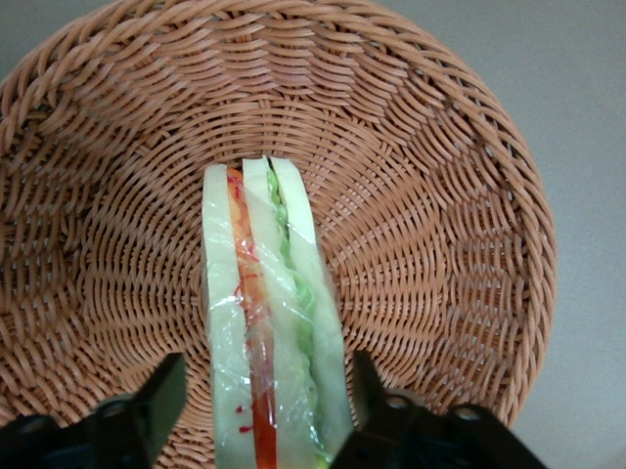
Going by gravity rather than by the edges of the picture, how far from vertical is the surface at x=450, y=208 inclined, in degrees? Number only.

34

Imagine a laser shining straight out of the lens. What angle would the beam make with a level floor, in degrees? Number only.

79

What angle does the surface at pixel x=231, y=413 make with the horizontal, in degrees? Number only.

22

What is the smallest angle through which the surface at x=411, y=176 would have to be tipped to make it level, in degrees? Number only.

2

